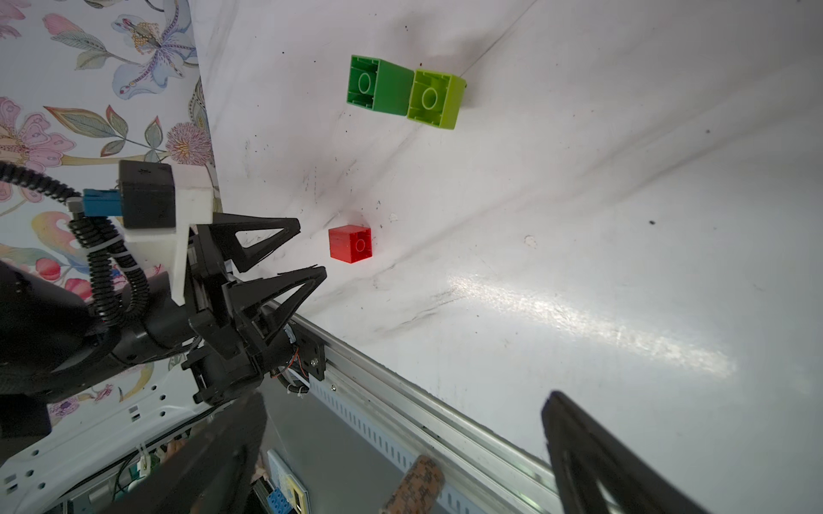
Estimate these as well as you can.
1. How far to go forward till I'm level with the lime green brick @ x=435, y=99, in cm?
Estimated 17.1cm.
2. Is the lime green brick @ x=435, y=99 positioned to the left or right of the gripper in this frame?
Easy: right.
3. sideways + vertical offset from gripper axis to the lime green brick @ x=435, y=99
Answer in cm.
It's 2.2cm to the right and 8.4cm up.
